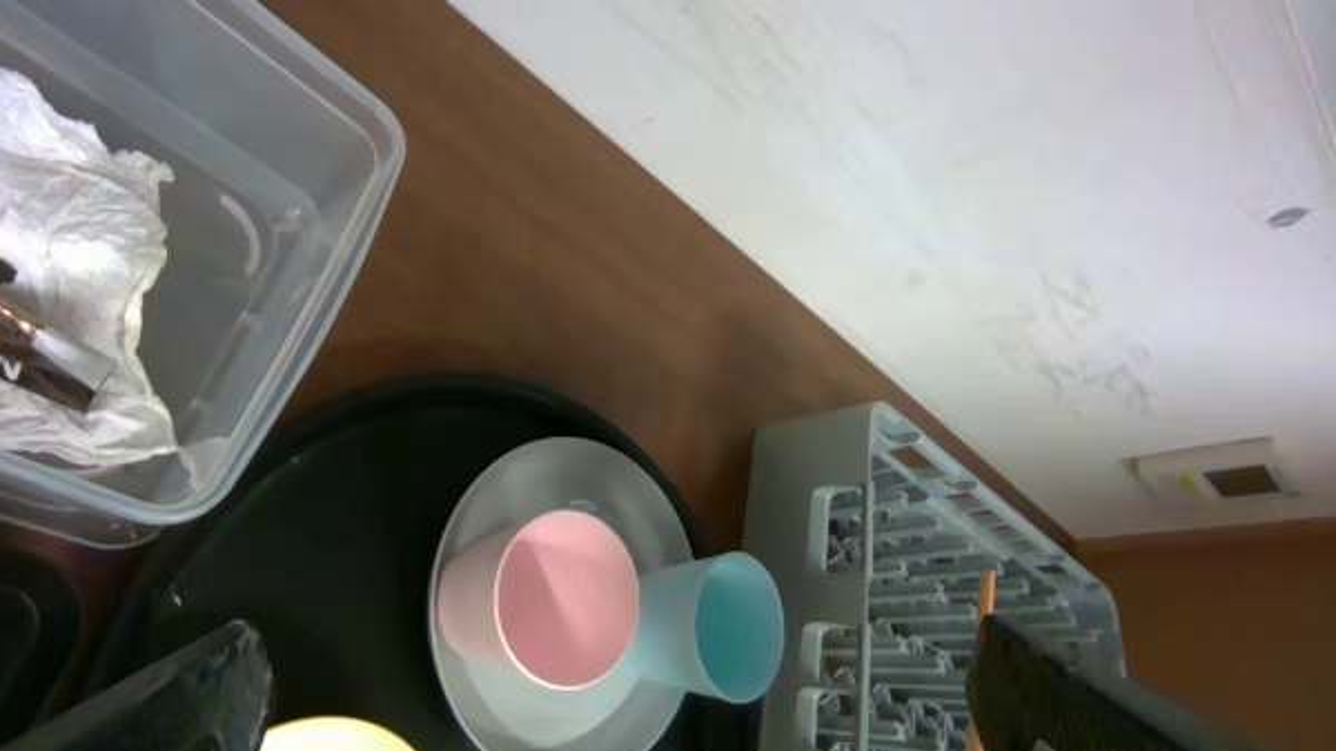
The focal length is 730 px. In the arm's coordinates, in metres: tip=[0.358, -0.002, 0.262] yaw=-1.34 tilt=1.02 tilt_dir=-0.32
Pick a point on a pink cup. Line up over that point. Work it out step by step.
Pink cup: pixel (537, 600)
Going straight down, the gripper lands at: (178, 660)
Error right in the image: about 0.129 m
Error up in the image: about 0.028 m
Image right, in the arm's axes = (cos(yaw), sin(yaw)) = (cos(-1.34), sin(-1.34)) = (0.229, -0.973)
Image up, in the arm's axes = (-sin(yaw), cos(yaw)) = (0.973, 0.229)
Move = error right * image right + error up * image up = 0.129 * (0.229, -0.973) + 0.028 * (0.973, 0.229) = (0.057, -0.119) m
Goal = tip + move = (0.358, -0.002) + (0.057, -0.119) = (0.415, -0.121) m
Distance to move = sqrt(0.057^2 + (-0.119)^2) = 0.132 m
Lined up before moving (within 0.02 m)? 0.132 >= 0.02, so no
